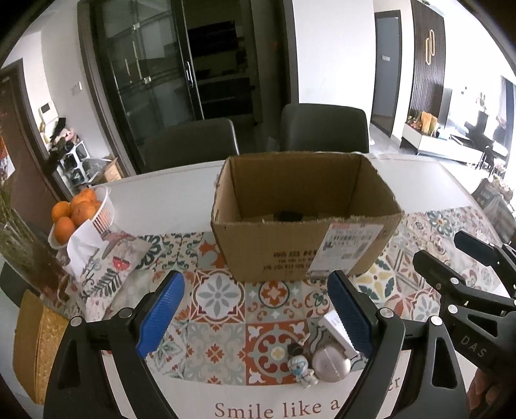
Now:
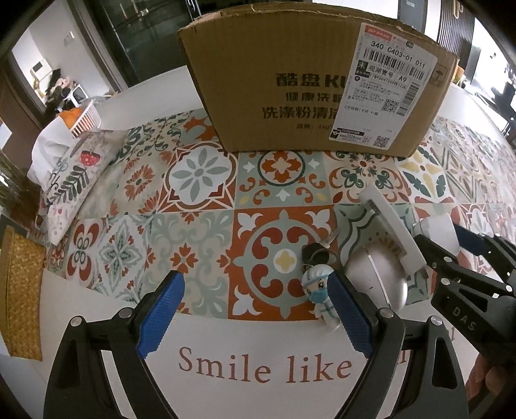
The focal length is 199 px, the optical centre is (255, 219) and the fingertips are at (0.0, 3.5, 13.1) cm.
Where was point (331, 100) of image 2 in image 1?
[307, 260]
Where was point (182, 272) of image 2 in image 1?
[214, 361]
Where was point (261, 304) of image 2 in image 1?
[265, 377]
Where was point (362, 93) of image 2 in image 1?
[327, 254]
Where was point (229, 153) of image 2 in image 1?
[238, 282]
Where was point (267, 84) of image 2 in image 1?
[267, 256]
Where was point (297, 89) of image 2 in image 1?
[286, 258]
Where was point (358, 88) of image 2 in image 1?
[324, 253]
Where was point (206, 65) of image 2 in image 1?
[229, 246]
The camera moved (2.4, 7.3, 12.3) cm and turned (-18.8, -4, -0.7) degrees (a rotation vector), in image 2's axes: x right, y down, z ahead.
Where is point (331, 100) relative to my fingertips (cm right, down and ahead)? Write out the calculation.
Match in image 1: (307, 260)
Lens distortion: too large to triangulate
Depth ≈ 13.9 cm
Right of the camera ≈ 6.5 cm
Down from the camera ≈ -10.2 cm
From the fingertips = (right, down, depth) − fingertips = (6.5, -10.2, 13.9) − (0.0, 3.5, 13.1) = (6.5, -13.7, 0.8) cm
Between the fingers? no
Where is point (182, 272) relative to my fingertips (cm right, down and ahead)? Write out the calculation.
Match in image 1: (214, 361)
Lens distortion: too large to triangulate
Depth ≈ 17.1 cm
Right of the camera ≈ -6.8 cm
Down from the camera ≈ 5.0 cm
From the fingertips = (right, down, depth) − fingertips = (-6.8, 5.0, 17.1) − (0.0, 3.5, 13.1) = (-6.8, 1.5, 4.0) cm
Between the fingers? no
